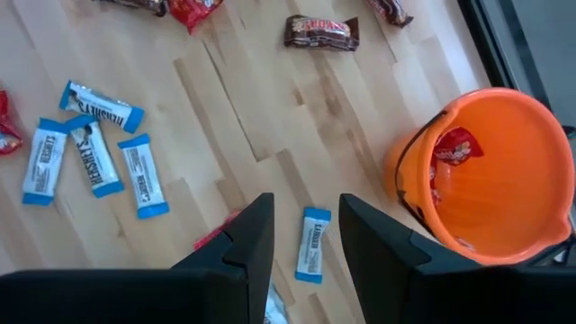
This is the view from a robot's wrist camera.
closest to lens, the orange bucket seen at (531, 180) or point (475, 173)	the orange bucket seen at (531, 180)
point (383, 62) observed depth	39.9 cm
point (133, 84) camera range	34.5 cm
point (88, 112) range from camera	32.5 cm
